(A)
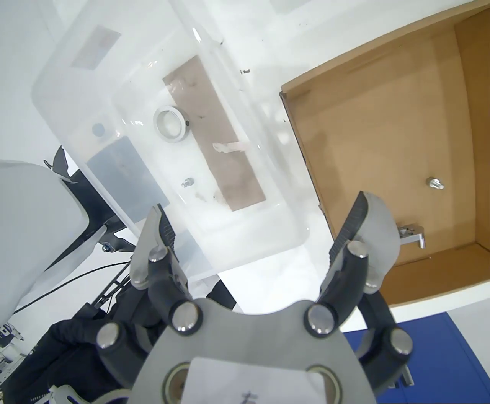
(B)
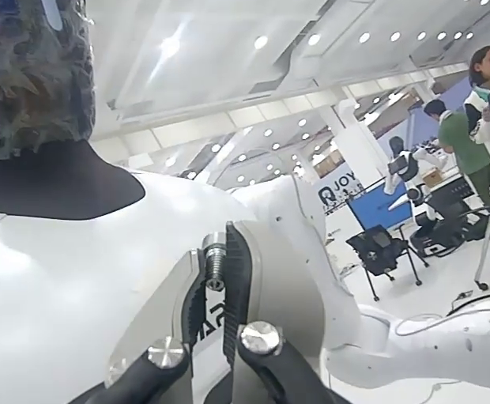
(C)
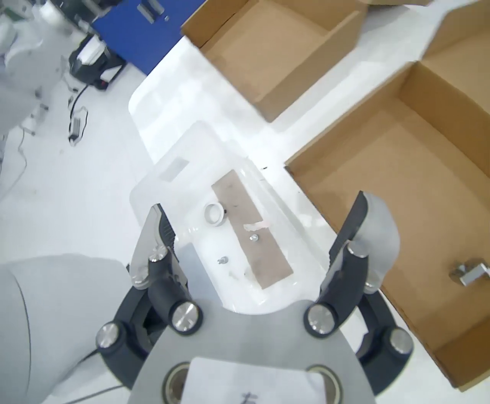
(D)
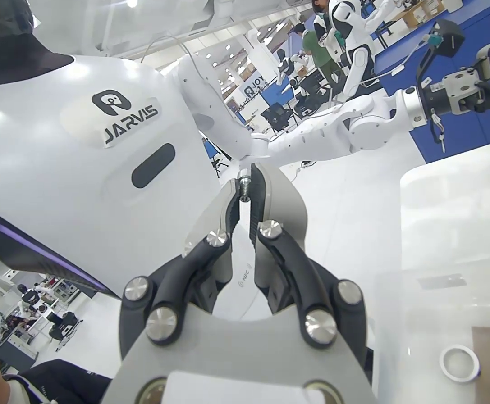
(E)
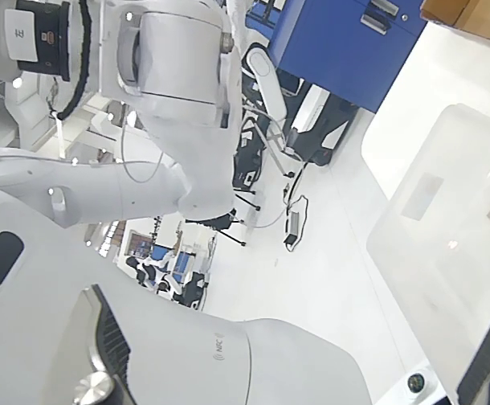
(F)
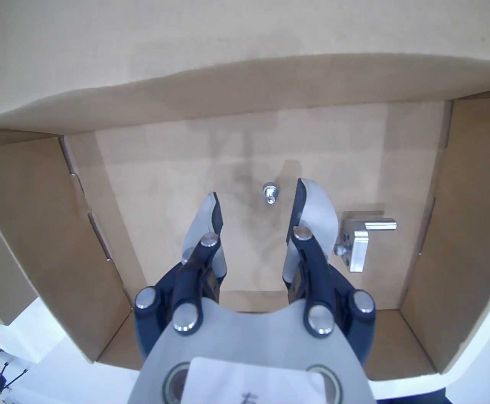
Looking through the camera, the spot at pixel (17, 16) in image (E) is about 32.7 cm away.
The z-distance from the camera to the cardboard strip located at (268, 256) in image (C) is 31.0 cm.
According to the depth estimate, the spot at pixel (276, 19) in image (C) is 38.4 cm from the camera.
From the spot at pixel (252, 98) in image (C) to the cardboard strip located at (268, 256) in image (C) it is 30.5 cm.
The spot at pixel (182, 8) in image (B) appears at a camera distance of 415.1 cm.
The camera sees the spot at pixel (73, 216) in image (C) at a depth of 168.5 cm.
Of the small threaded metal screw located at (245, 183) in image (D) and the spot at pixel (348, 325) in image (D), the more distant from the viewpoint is the small threaded metal screw located at (245, 183) in image (D).
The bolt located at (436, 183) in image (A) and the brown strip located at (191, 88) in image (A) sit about 34.5 cm from each other.
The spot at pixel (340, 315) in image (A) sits 6.2 cm from the camera.
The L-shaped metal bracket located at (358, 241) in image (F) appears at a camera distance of 13.4 cm.
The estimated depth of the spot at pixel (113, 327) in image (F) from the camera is 17.7 cm.
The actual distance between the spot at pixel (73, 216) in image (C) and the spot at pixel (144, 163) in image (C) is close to 101.3 cm.
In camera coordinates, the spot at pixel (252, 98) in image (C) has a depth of 36.6 cm.
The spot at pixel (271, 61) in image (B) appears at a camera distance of 588.8 cm.
